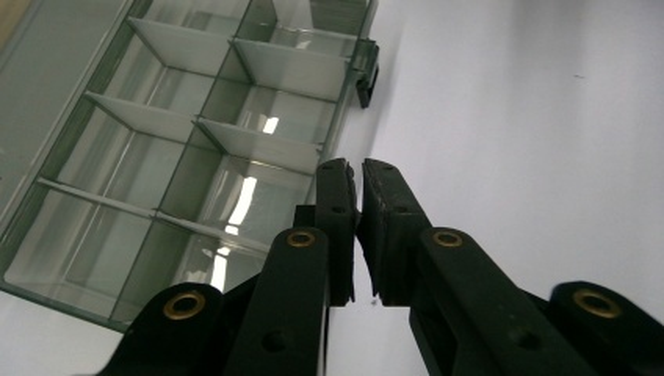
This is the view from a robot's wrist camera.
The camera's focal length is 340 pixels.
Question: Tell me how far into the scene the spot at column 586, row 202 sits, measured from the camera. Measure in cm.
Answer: 17.9

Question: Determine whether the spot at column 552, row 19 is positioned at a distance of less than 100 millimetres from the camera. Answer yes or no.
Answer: no

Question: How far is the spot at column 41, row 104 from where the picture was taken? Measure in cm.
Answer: 22.1

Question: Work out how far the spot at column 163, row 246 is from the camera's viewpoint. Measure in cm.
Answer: 16.1

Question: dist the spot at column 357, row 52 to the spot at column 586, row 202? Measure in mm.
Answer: 144

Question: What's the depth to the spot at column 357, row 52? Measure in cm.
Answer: 17.1

